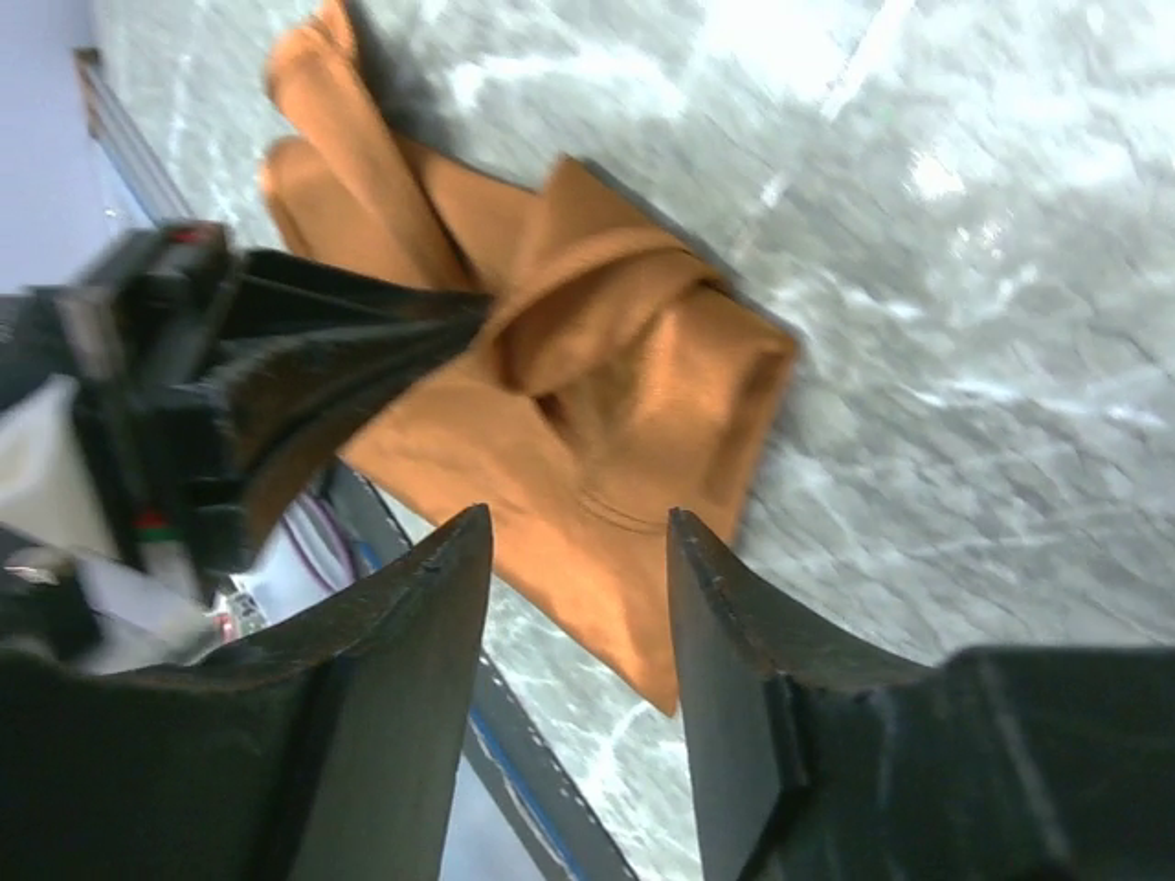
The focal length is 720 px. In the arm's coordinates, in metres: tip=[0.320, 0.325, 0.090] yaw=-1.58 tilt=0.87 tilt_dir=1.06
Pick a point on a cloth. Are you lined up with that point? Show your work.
Cloth: at (614, 393)
Spot straight below the gripper: (759, 426)
Offset right in the picture ≈ -0.040 m
Offset up in the picture ≈ 0.000 m
Picture right, in the arm's axes = (cos(yaw), sin(yaw)) = (cos(-1.58), sin(-1.58)) = (-0.009, -1.000)
Picture up, in the arm's axes = (-sin(yaw), cos(yaw)) = (1.000, -0.009)
Move = offset right * picture right + offset up * picture up = -0.040 * (-0.009, -1.000) + 0.000 * (1.000, -0.009) = (0.000, 0.040) m
Target = tip + move = (0.320, 0.325) + (0.000, 0.040) = (0.320, 0.365) m
Distance to move = sqrt(0.000^2 + 0.040^2) = 0.040 m
Lined up (within 0.02 m)? 0.040 >= 0.02, so no
